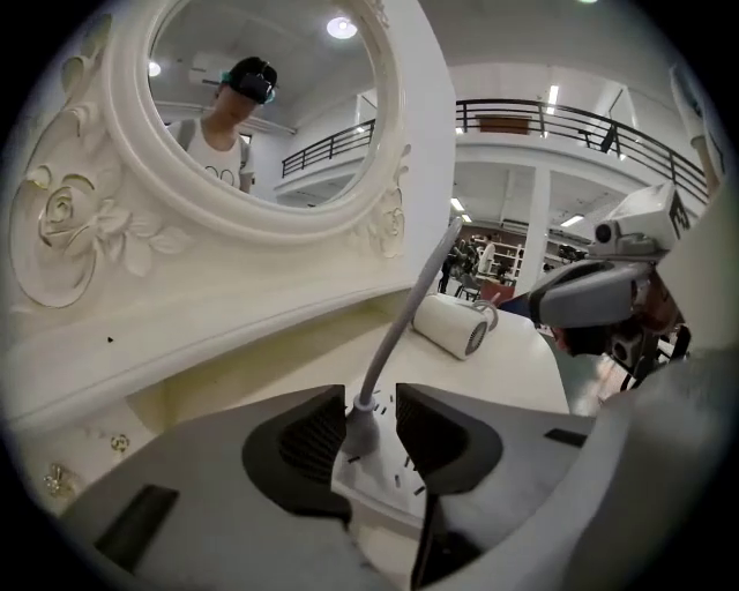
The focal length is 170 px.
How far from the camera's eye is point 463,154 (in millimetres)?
2164

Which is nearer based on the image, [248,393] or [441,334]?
[248,393]

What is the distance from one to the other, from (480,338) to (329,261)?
27.6 centimetres

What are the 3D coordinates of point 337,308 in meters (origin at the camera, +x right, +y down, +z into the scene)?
(-0.031, 0.013, 0.172)

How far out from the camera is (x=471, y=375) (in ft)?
0.654

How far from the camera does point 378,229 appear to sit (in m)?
0.375

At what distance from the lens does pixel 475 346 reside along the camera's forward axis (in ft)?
0.765

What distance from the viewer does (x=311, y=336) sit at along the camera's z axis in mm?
254

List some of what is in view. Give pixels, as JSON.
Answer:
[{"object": "power strip", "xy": [388, 471]}, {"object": "grey plug", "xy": [357, 428]}]

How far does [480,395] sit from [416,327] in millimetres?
152

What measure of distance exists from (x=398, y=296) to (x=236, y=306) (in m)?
0.281

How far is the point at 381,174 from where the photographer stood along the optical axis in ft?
1.074

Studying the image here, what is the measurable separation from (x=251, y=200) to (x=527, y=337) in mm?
545

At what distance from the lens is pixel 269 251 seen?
0.201 meters

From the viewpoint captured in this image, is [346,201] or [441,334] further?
[346,201]

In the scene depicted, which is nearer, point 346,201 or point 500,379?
point 500,379

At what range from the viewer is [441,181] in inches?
27.56

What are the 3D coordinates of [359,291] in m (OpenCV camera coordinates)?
(-0.011, -0.006, 0.200)
